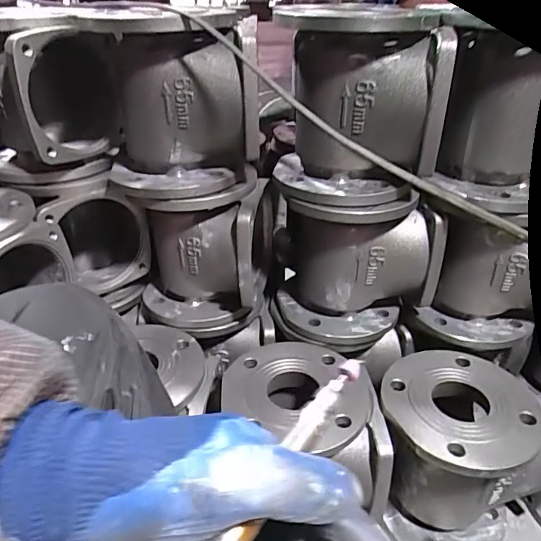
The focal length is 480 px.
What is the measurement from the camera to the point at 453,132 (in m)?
0.564

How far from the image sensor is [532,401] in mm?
538

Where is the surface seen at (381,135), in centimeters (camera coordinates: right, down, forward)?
(12.2, -14.8, 52.3)

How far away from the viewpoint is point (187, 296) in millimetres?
695

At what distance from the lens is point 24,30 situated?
526 millimetres

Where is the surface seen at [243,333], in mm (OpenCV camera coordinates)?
(-41, 97, 734)

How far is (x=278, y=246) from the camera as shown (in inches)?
34.61

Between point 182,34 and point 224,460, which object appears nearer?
point 224,460

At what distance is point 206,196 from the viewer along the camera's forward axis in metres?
0.582

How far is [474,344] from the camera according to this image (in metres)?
0.630

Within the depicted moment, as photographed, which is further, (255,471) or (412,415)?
(412,415)

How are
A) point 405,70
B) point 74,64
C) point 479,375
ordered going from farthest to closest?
point 74,64 → point 479,375 → point 405,70

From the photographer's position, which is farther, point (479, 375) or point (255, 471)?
point (479, 375)

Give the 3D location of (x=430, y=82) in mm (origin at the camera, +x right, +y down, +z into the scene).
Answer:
(160, -188, 477)

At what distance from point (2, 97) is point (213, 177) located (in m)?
0.277

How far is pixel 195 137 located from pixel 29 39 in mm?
200

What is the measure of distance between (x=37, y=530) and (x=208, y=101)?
46.3 cm

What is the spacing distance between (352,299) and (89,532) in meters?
0.494

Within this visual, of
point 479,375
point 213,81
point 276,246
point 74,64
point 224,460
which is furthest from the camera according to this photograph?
point 276,246

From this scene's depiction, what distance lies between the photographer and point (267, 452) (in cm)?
20.3

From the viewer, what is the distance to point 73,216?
77.8 centimetres

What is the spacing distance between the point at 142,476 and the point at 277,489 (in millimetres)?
55

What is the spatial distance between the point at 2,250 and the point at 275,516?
440 mm
